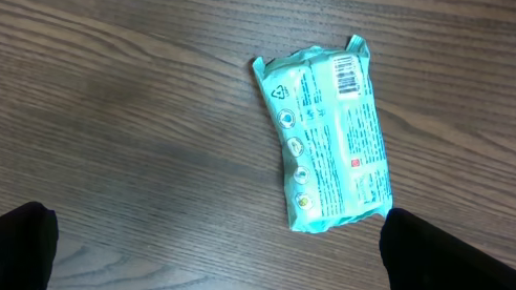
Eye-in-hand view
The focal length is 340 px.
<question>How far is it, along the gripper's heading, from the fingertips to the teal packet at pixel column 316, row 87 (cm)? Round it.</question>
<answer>13</answer>
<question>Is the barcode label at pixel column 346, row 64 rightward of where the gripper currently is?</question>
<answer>yes</answer>
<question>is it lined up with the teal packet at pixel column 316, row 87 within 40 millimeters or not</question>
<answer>no</answer>
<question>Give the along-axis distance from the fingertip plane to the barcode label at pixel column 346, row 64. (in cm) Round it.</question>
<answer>14</answer>
